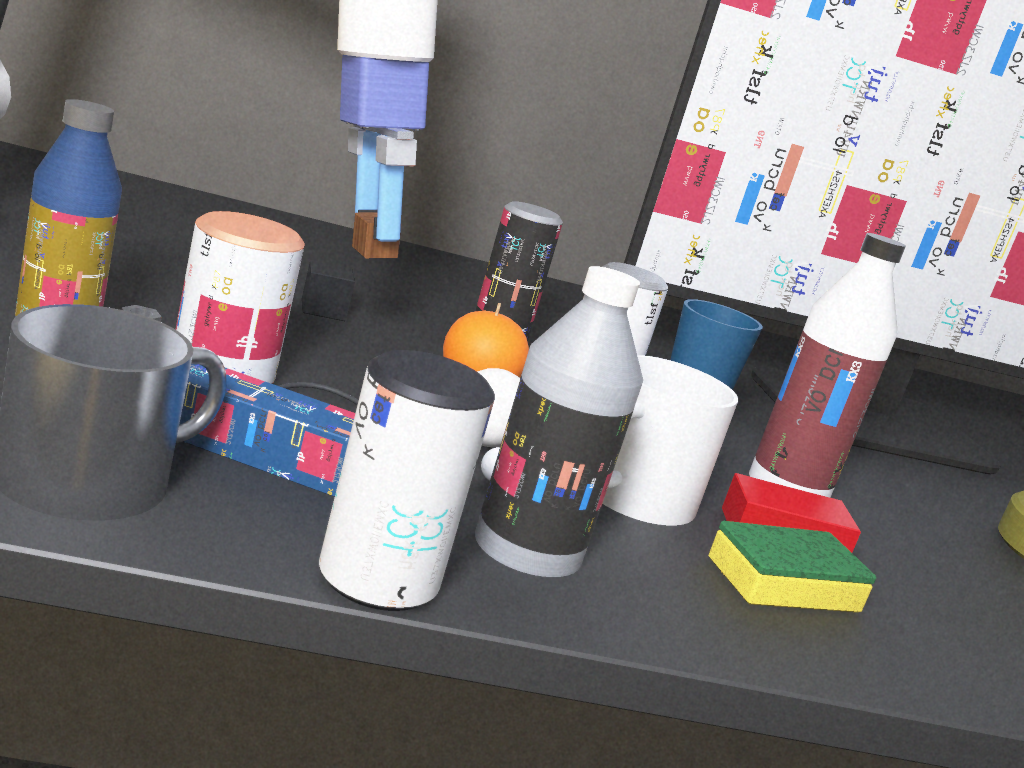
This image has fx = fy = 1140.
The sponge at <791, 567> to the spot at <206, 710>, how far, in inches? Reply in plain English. Around 41.9 inches, point to point.
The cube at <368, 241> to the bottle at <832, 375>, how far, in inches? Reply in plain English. Around 14.5 inches, point to point.
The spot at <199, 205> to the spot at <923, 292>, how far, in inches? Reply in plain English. Around 29.6 inches, point to point.
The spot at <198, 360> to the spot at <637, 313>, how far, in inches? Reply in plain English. Around 13.5 inches, point to point.
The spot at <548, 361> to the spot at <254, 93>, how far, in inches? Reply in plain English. Around 29.7 inches, point to point.
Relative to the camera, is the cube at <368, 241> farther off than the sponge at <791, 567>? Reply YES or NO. YES
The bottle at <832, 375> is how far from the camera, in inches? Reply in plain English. It's 33.5 inches away.
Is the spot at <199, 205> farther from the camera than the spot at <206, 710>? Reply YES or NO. NO
